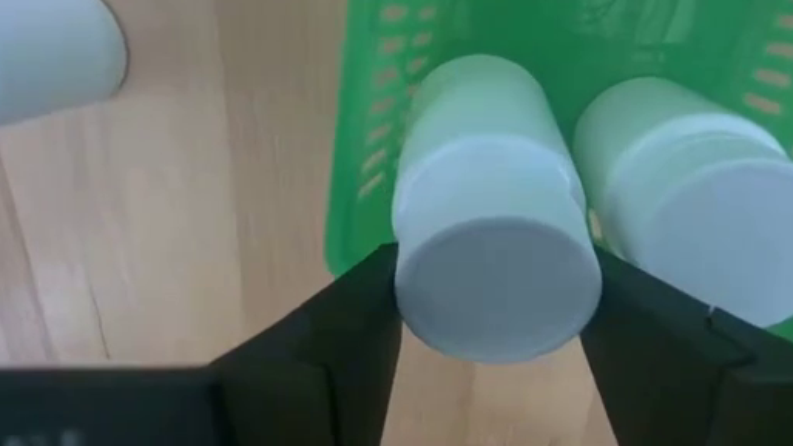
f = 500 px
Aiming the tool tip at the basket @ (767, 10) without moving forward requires 8.2 cm right and 5.5 cm up.
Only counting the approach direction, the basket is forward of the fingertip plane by 5.2 cm.
